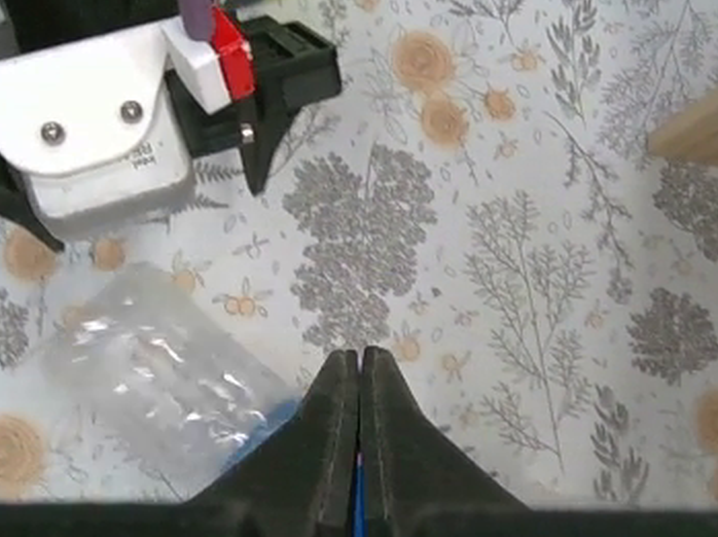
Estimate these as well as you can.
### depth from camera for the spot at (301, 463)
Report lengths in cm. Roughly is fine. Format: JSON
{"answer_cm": 9}

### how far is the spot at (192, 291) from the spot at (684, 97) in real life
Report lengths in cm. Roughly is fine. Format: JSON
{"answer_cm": 34}

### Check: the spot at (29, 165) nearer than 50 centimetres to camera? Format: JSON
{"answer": true}

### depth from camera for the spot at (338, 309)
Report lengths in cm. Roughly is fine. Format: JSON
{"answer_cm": 46}

